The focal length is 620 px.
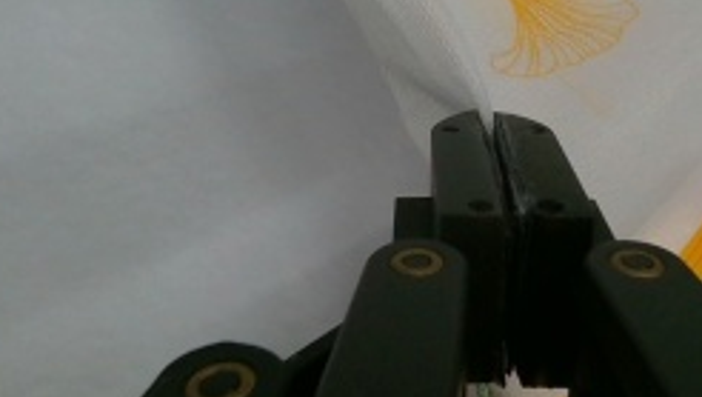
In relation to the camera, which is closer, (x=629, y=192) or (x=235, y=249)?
(x=235, y=249)

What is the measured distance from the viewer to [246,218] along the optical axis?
0.464 feet

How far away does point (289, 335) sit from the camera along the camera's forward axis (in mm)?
140

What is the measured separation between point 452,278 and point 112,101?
0.313 ft

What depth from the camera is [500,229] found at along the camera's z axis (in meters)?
0.08

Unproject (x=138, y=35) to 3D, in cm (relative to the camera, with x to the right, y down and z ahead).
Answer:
(-4.7, -3.6, 14.1)

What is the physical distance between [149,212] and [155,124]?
0.02 meters

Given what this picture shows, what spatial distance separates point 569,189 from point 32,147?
10.6cm

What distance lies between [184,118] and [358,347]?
93 mm

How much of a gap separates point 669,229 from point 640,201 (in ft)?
0.04

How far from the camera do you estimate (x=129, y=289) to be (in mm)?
133

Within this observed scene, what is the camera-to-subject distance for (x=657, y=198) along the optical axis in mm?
177

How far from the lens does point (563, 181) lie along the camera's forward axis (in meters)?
0.09

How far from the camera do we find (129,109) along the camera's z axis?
13.8cm

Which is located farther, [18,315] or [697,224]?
[697,224]

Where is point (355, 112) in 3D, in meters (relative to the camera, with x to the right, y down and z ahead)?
(0.001, -0.021, 0.151)

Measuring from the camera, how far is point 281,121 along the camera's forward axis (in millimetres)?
147

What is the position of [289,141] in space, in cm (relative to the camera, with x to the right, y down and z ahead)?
(-1.4, -1.4, 14.7)

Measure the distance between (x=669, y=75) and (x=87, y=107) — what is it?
0.535ft

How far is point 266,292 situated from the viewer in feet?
0.46

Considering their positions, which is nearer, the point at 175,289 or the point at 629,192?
the point at 175,289
